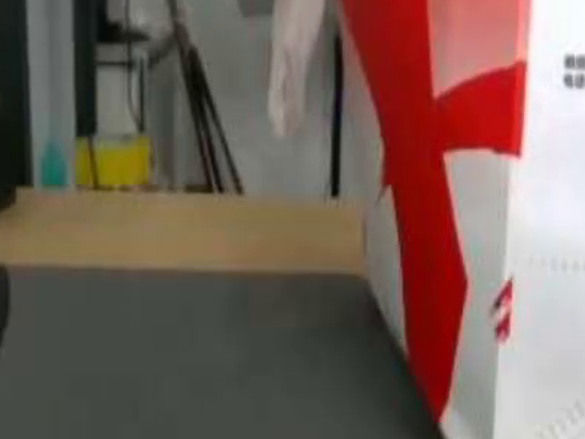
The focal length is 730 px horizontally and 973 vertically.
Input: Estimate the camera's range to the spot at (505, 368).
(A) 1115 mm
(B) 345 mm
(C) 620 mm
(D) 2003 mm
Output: (B)
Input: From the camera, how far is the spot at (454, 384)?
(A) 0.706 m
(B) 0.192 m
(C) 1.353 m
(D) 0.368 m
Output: (D)
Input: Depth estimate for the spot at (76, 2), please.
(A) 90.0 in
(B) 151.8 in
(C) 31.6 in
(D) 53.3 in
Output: (D)
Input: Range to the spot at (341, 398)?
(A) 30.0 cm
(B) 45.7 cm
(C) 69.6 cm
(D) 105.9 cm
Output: (B)
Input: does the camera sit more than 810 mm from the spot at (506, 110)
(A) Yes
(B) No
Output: (B)
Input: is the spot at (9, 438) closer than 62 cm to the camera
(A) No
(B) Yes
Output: (B)
